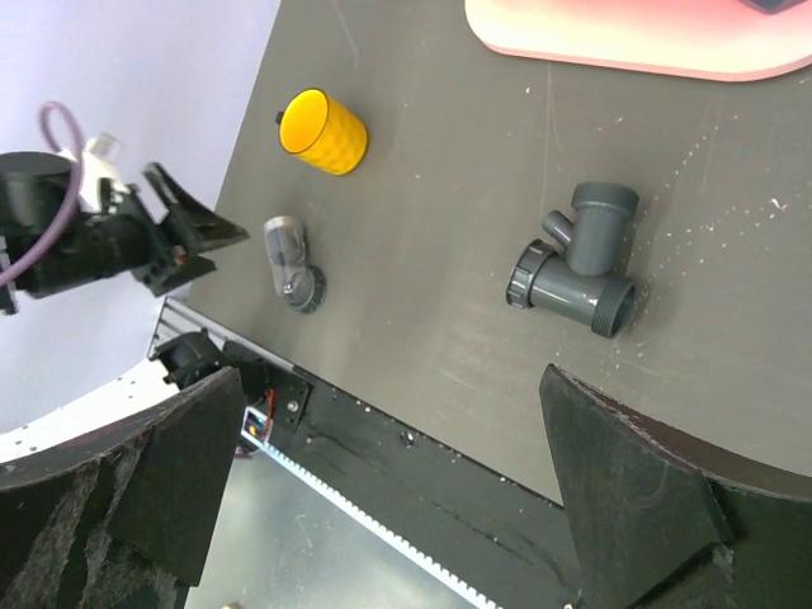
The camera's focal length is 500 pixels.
Query: State which way the dark grey T-shaped fitting seen at (579, 288) must move sideways for it to be horizontally centred in the photo.
Result: left
Query: Is the small yellow cup seen at (320, 132) narrow enough for the robot's fingers, which open to 6 centimeters?
Result: No.
Query: Taking the small yellow cup seen at (320, 132) as the fixed target, in which direction, right or left, must the dark grey T-shaped fitting seen at (579, 288) travel within the frame?
Result: left
Query: The direction from the small yellow cup seen at (320, 132) to the dark grey T-shaped fitting seen at (579, 288) in the image: down or up?
Result: down
